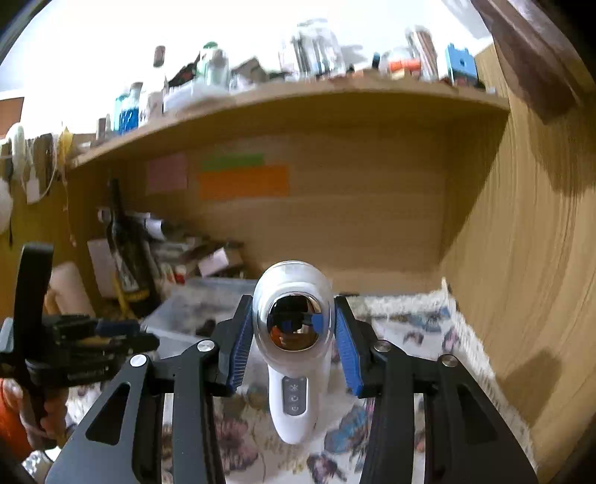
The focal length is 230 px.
Next: the point at (462, 143) or the shelf at (282, 100), which is closer to the camera? Answer in a sentence. -> Depth-wise, of the point at (462, 143) and the shelf at (282, 100), the nearer is the shelf at (282, 100).
Depth check: is the point at (417, 270) in front of the point at (282, 333) from the camera's point of view? (Y/N) -> N
Let me know the depth of the point at (383, 191). Answer in a sentence. -> The point at (383, 191) has a depth from the camera of 40.6 cm.
Give the depth of the point at (420, 196) relative to the camera. Answer in a sentence. -> The distance from the camera to the point at (420, 196) is 39.0 cm.
Estimate how far from the lens the point at (180, 141) is. Answer in a sentence. -> The point at (180, 141) appears at a camera distance of 34.9 cm.
